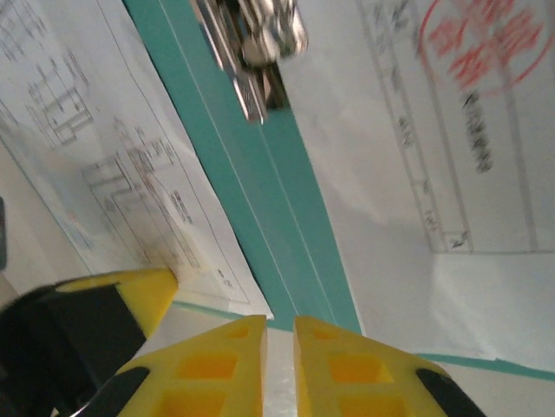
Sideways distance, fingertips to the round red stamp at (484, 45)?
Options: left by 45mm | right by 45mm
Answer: right by 45mm
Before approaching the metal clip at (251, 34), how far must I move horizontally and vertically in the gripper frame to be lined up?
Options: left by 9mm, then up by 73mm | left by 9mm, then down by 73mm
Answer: left by 9mm, then up by 73mm
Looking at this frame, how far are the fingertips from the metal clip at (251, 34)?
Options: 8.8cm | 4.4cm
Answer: 8.8cm
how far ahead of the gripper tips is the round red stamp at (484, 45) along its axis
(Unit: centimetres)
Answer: 1.6cm.
